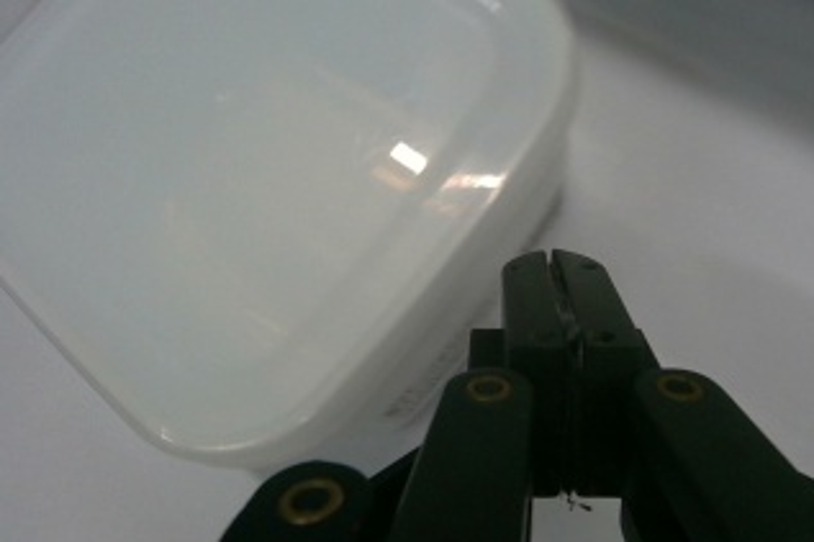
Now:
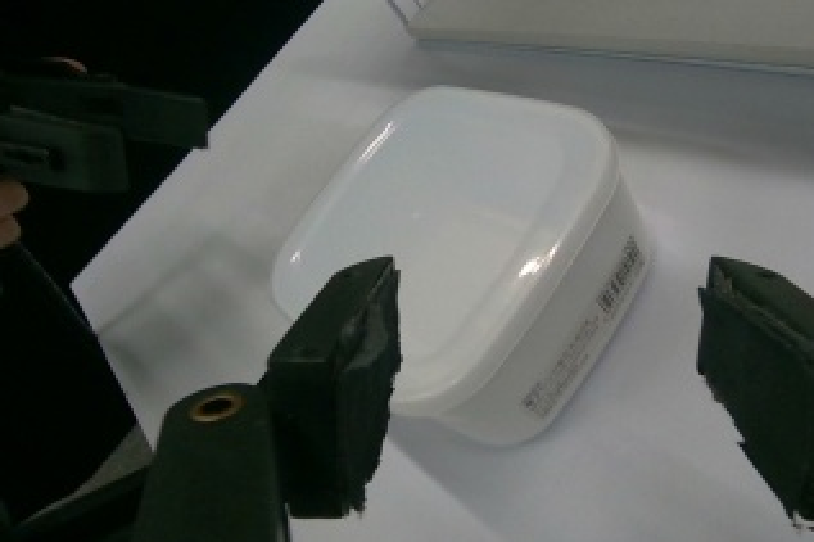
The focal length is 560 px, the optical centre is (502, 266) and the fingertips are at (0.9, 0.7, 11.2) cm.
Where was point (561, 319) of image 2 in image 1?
[455, 309]
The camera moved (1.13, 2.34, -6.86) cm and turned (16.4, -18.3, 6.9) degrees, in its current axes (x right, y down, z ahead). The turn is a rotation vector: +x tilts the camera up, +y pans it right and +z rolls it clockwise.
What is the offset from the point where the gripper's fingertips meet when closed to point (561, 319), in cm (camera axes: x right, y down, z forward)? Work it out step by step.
In image 1: (455, 309)
Lens distortion: small
Without the rotation = (455, 309) rotated by (-16.4, 18.3, -6.9) degrees = (657, 478)
Shift in y = 478 - 319 = 159 px
Pixels from centre = 478 - 266 = 212 px
Depth = (focal length × move down - pixels from centre × move ahead) / shift = (560 × 2.34 - 212 × (-6.86)) / 159 = (1310.4 - (-1454.32)) / 159 = 2764.72 / 159 = 17.4 cm
Right of the camera = (x - centre x) × depth / focal length = (561 - 502) × 17.4 / 560 = 1.8 cm
Down from the camera = (y - centre y) × depth / focal length = (319 - 266) × 17.4 / 560 = 1.6 cm
Offset = (right, down, depth) - fingertips = (1.8, 1.6, 17.4) - (0.9, 0.7, 11.2) = (0.9, 0.9, 6.2) cm
Would the fingertips close on that exact spot? no
